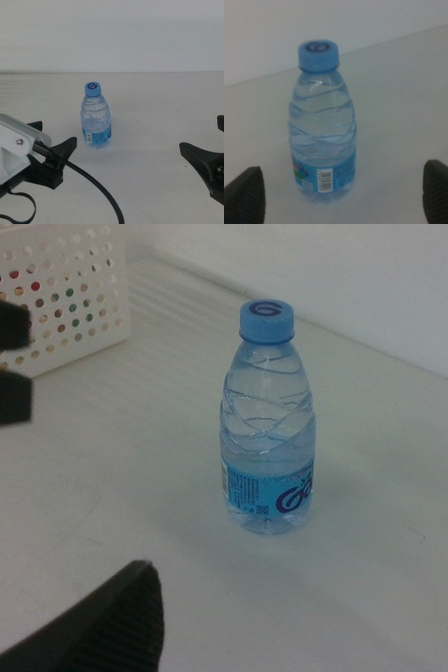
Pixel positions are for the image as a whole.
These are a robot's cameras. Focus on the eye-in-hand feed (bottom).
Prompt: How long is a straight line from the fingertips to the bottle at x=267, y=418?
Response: About 23.3 centimetres.

